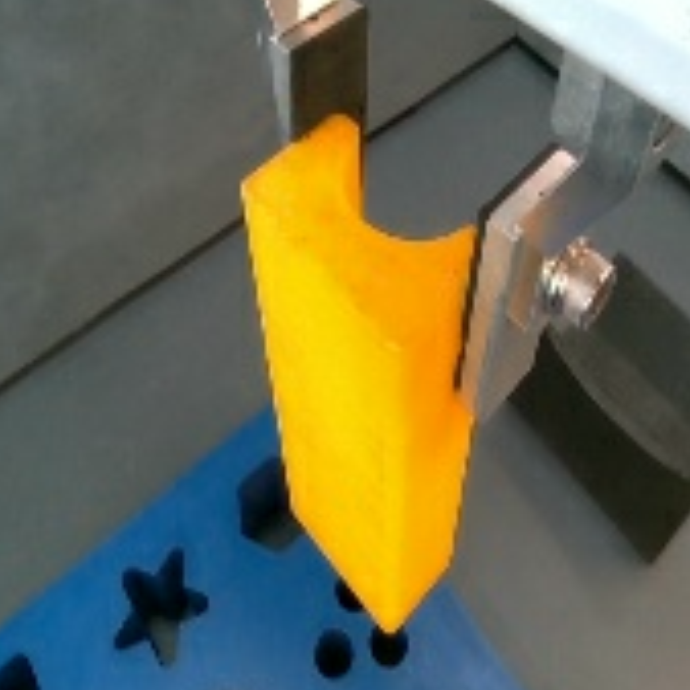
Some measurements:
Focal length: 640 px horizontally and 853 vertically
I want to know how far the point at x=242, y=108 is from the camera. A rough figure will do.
49 centimetres
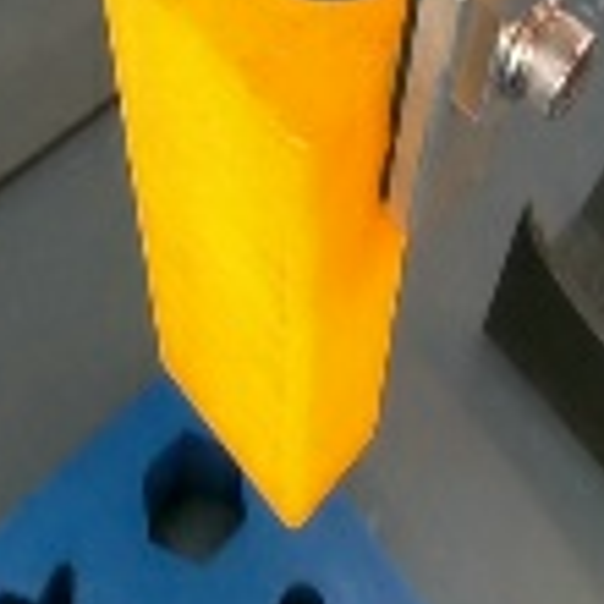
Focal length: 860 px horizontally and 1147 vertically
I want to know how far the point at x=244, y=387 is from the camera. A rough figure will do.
17 centimetres
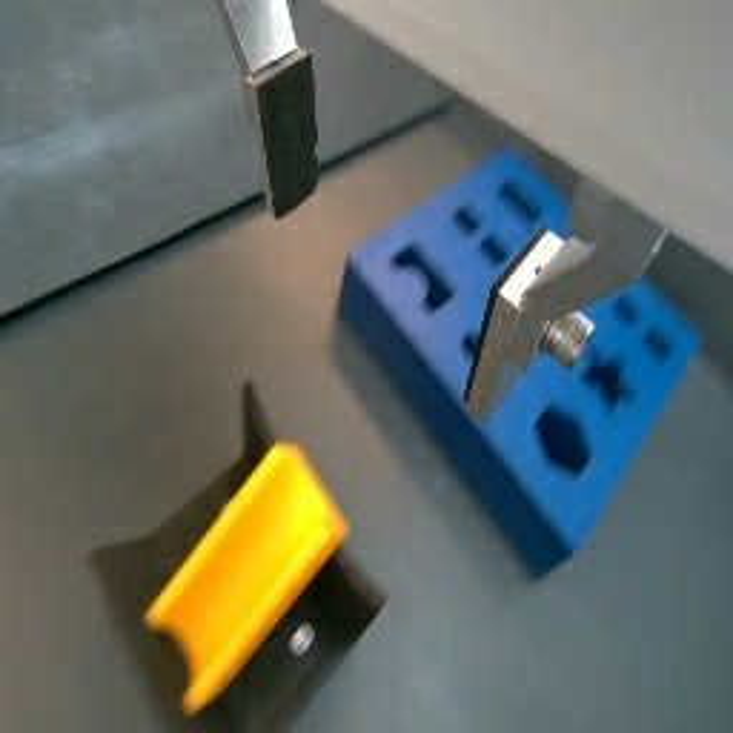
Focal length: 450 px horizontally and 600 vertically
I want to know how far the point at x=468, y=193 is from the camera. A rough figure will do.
42 centimetres
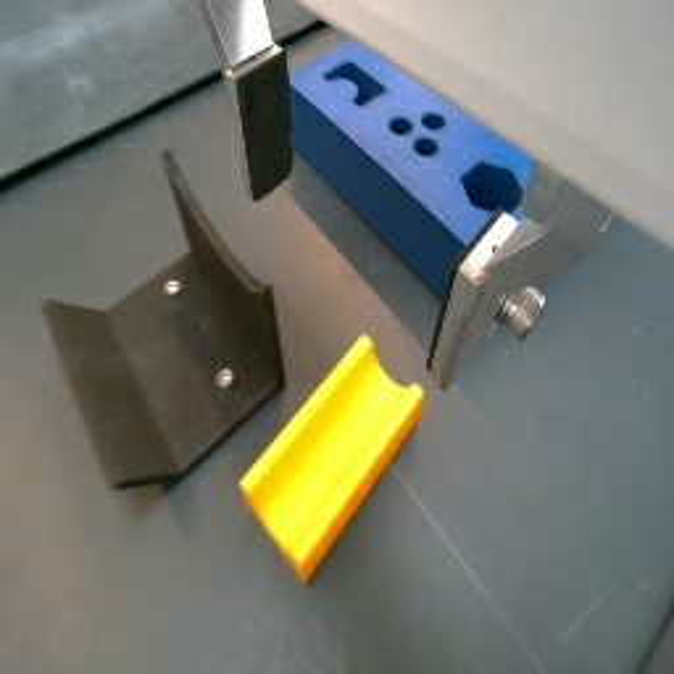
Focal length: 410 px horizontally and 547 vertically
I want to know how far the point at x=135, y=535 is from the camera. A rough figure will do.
23 centimetres
